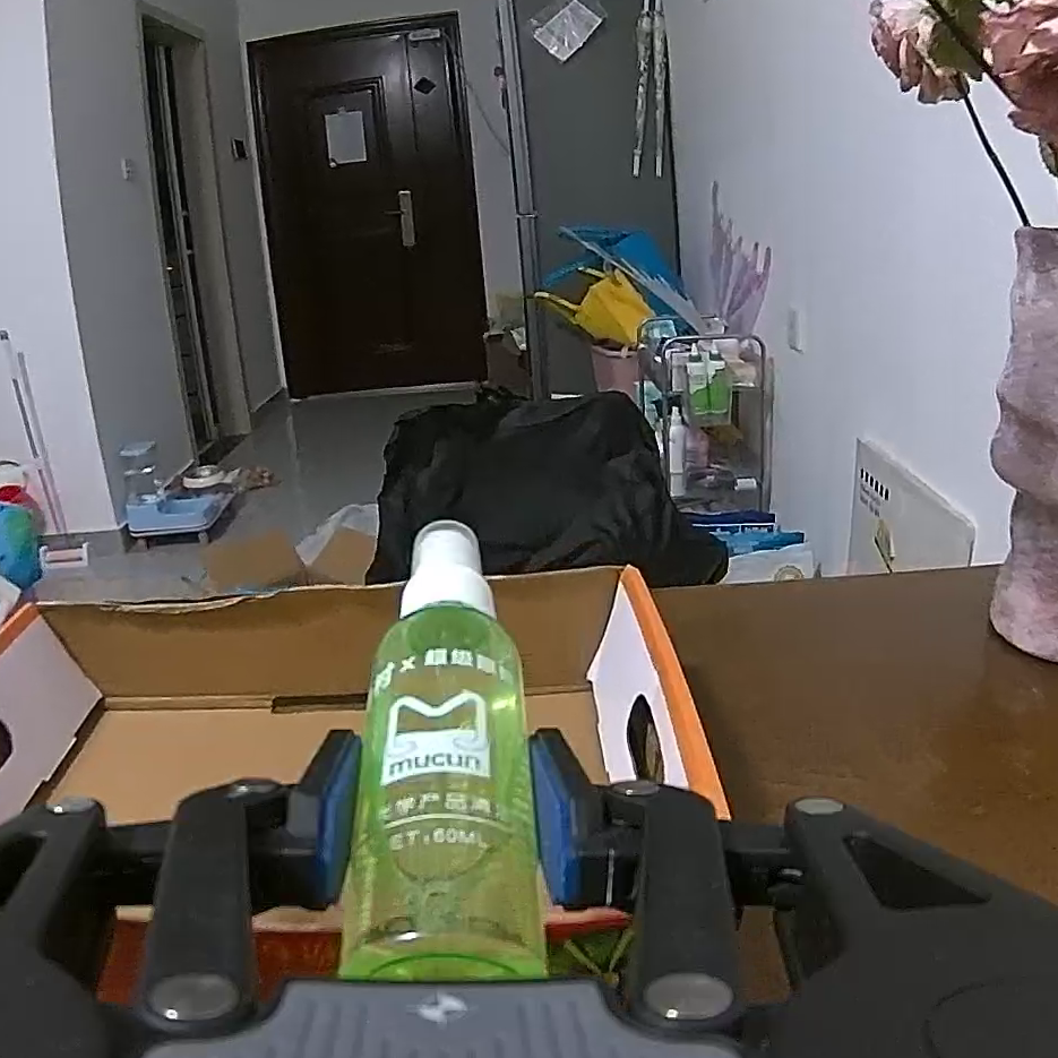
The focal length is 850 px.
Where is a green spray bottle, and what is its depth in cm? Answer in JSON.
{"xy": [445, 891], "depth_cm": 11.0}
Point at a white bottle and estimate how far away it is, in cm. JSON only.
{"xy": [678, 426], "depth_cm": 186.3}
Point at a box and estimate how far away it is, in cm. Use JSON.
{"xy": [144, 706], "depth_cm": 45.2}
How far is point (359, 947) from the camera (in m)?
0.11
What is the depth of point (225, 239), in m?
3.81
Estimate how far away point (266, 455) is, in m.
3.71
